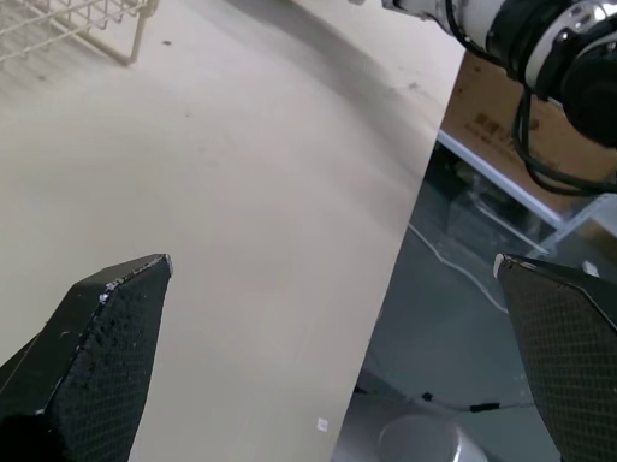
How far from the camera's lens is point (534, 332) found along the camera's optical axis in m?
0.090

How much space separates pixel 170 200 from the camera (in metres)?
0.219

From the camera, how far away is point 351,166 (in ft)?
1.013

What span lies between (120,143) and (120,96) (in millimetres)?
36

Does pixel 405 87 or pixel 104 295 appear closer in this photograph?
pixel 104 295

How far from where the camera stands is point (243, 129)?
0.911 ft

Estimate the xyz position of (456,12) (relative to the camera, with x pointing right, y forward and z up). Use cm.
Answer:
(10.9, 35.4, 16.1)

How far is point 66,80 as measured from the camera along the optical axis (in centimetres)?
23.4

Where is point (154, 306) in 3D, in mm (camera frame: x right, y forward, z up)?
(-30, 92, -15)

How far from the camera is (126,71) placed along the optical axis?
0.852 ft

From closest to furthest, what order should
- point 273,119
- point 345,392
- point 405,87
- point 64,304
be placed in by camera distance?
1. point 64,304
2. point 345,392
3. point 273,119
4. point 405,87

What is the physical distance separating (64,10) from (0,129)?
0.261ft

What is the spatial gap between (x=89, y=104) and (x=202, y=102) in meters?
0.065

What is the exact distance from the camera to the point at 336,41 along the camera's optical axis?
1.356 feet

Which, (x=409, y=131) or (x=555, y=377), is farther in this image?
(x=409, y=131)

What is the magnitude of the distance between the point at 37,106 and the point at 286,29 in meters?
0.224

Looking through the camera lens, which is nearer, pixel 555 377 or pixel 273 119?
pixel 555 377

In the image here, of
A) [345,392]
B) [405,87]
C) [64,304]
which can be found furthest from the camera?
[405,87]

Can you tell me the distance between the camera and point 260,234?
0.233 metres

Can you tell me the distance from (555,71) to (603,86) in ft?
0.135

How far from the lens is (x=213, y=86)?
289mm

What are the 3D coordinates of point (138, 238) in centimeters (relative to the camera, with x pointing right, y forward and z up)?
(-7.1, 19.6, -0.3)

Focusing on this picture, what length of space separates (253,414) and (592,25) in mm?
304
